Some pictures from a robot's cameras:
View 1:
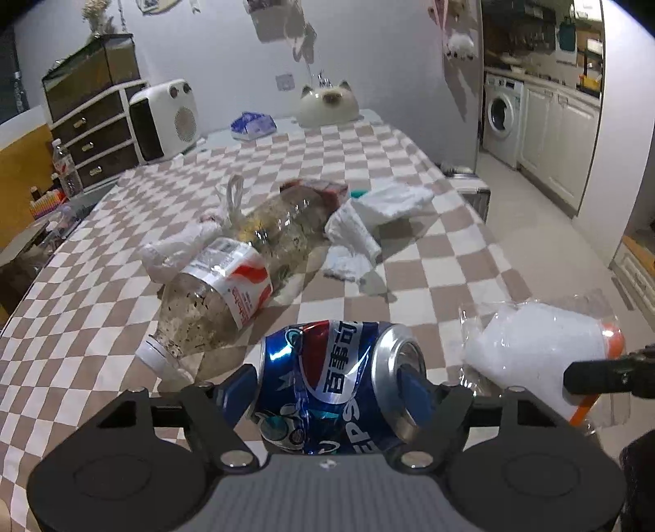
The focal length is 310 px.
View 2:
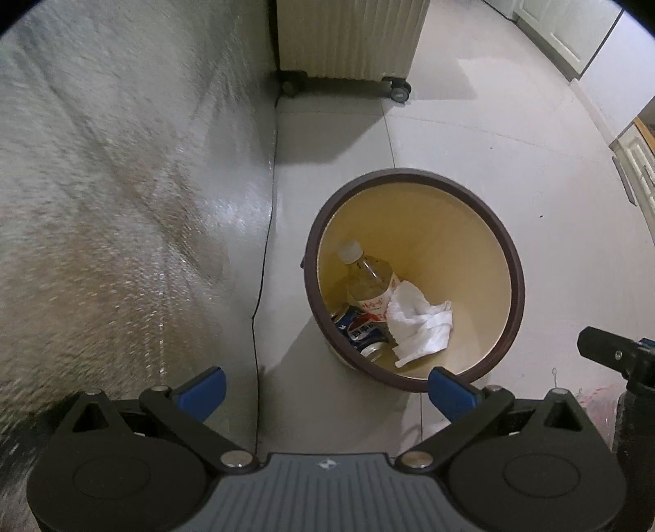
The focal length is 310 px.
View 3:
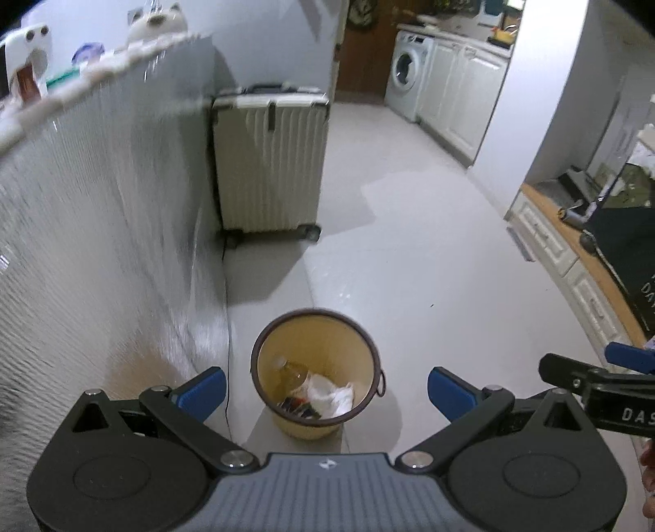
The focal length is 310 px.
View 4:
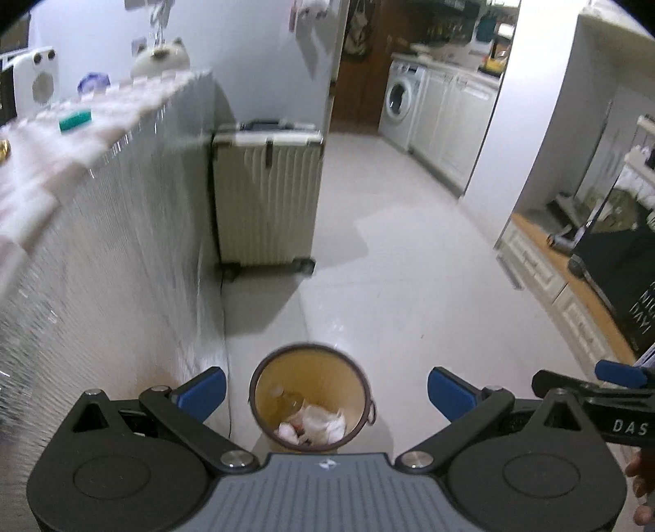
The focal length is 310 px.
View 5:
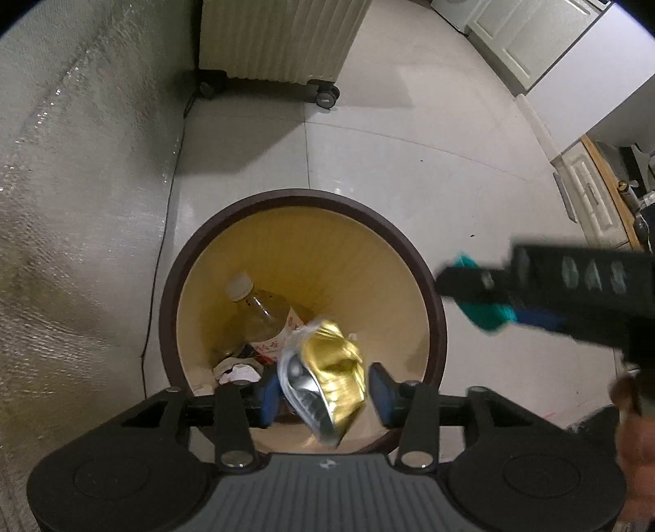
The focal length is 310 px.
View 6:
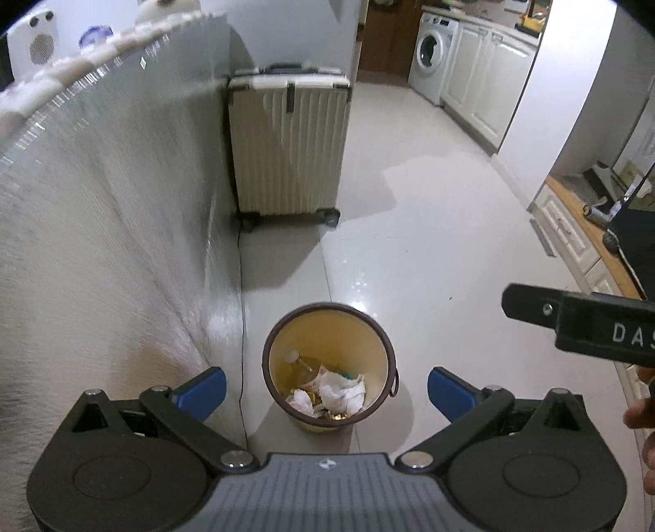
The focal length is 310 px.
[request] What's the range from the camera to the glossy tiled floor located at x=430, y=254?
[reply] around 1086 millimetres
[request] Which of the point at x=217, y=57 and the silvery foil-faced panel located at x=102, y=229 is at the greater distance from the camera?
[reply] the point at x=217, y=57
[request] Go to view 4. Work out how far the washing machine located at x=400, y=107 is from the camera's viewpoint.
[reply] around 2288 millimetres
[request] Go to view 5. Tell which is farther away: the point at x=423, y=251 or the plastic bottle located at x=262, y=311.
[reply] the point at x=423, y=251
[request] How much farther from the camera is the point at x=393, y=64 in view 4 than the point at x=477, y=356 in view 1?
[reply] 2029 millimetres
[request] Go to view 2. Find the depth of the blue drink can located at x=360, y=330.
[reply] around 508 millimetres
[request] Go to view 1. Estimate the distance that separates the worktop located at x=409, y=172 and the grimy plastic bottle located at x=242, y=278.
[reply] around 340 millimetres
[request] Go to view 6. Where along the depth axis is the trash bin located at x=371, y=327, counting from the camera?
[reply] around 608 millimetres
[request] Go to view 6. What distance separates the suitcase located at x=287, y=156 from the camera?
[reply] around 844 millimetres
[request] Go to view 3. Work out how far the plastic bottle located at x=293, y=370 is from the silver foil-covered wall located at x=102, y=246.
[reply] around 548 millimetres
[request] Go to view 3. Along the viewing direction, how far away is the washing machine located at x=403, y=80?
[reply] around 2148 millimetres
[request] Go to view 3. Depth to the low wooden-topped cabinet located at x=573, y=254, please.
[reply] around 1065 millimetres
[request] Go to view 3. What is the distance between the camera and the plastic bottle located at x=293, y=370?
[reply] around 677 millimetres
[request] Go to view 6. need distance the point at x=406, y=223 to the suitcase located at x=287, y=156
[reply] around 558 millimetres
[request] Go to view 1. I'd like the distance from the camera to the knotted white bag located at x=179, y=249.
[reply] around 285 millimetres
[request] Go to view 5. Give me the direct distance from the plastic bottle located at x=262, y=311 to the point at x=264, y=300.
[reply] around 13 millimetres
